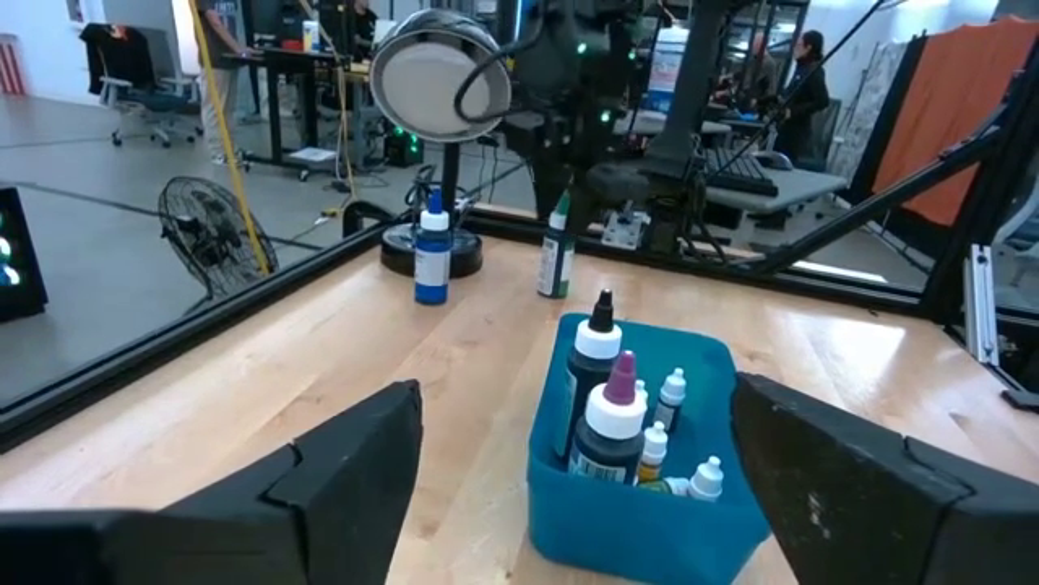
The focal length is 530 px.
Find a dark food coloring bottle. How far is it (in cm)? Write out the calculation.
Position in the image: (607, 436)
Opposite edges: (601, 478), (626, 352)
Span in the image = √((626 − 601)² + (478 − 352)²) = 128 px
Physical span ≈ 6.8 cm
Distance = focal length × physical span ÷ span in the image = 530 × 6.8 ÷ 128 = 28.2 cm
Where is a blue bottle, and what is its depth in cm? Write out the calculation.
Position in the image: (434, 225)
Opposite edges: (433, 192), (433, 304)
Span in the image = 304 − 192 = 112 px
Physical span ≈ 11.7 cm
Distance = focal length × physical span ÷ span in the image = 530 × 11.7 ÷ 112 = 55.4 cm
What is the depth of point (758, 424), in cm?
9.4
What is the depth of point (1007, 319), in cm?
66.1
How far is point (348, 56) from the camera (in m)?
3.42
